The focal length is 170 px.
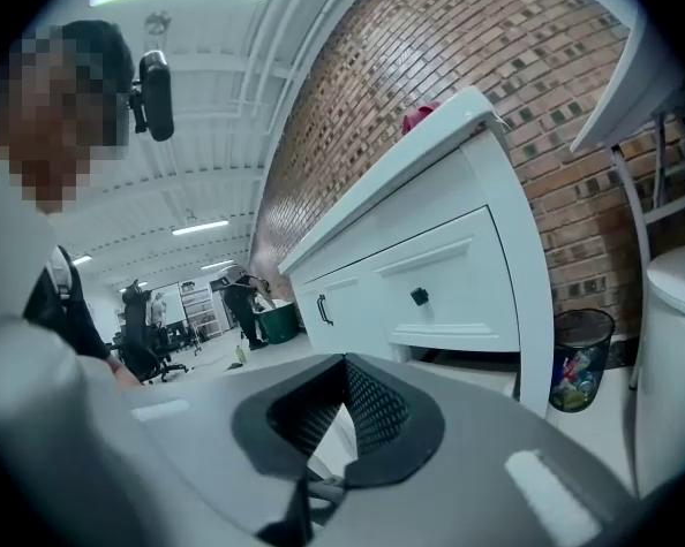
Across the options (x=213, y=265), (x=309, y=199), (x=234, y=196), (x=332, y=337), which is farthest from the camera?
(x=213, y=265)

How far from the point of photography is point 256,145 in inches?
84.93

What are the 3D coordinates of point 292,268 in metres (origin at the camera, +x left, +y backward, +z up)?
(0.244, -0.829, 0.022)

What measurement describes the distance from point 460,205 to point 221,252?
5.99 meters

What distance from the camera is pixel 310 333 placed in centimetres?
92.7

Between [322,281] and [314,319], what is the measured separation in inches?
10.54

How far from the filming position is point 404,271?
0.34 m

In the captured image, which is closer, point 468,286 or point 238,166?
point 468,286

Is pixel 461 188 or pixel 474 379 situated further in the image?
pixel 474 379

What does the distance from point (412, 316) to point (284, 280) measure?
8.863 feet

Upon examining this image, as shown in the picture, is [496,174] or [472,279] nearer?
[496,174]

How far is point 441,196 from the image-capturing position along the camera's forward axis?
0.24m

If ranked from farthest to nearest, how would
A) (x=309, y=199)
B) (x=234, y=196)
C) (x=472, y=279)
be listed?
(x=234, y=196) → (x=309, y=199) → (x=472, y=279)

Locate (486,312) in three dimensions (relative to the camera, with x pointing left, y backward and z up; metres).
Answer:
(-0.220, -0.220, -0.062)

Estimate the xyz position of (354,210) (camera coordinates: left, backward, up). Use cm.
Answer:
(-2.5, -35.4, 13.4)

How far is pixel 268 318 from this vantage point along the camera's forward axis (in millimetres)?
2443

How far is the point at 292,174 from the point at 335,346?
179.0cm

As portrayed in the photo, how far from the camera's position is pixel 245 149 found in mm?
2142

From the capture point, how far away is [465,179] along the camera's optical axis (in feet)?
0.65

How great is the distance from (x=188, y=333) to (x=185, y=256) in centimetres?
225.6

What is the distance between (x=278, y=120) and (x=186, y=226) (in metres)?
3.28

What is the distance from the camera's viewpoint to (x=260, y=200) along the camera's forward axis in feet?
9.99

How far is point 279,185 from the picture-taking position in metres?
2.07
